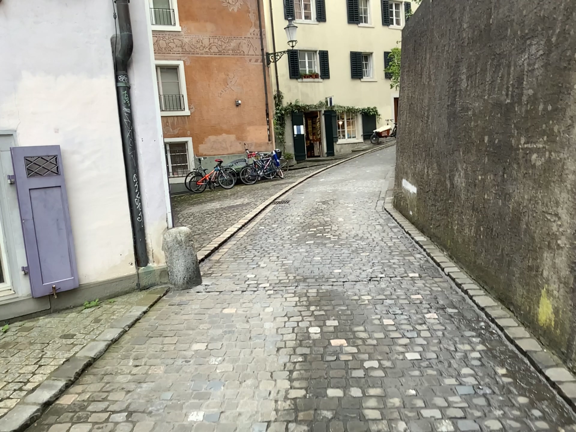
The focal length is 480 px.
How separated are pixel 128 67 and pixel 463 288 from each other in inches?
136

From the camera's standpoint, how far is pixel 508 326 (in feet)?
10.5

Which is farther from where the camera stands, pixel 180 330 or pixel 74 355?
pixel 180 330

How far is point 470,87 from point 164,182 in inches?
114

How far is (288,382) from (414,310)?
52.8 inches

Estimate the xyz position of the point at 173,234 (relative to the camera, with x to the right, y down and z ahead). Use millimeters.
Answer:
(-1003, 162, 4375)

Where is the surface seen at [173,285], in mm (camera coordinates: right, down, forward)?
(-992, 628, 4328)

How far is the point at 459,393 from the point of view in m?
2.53

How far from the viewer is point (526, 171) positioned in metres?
3.18

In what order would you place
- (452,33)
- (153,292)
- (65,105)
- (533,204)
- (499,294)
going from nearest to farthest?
1. (533,204)
2. (499,294)
3. (65,105)
4. (153,292)
5. (452,33)

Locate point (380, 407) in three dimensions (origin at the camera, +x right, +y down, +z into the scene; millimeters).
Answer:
(498, 979, 2455)

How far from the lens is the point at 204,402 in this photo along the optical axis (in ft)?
8.37

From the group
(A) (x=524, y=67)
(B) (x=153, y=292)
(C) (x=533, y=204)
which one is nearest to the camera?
(C) (x=533, y=204)

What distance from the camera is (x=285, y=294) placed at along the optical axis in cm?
414

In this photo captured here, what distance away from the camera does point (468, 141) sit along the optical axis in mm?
4328

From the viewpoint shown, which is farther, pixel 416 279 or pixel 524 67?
pixel 416 279

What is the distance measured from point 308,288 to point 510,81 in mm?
2306

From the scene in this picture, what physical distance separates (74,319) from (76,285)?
0.36m

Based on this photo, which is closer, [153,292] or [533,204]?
[533,204]

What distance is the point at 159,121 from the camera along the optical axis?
439 cm

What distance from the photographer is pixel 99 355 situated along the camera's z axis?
10.1ft

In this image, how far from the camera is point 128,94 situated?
422 cm

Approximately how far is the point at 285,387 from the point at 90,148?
2.57 m
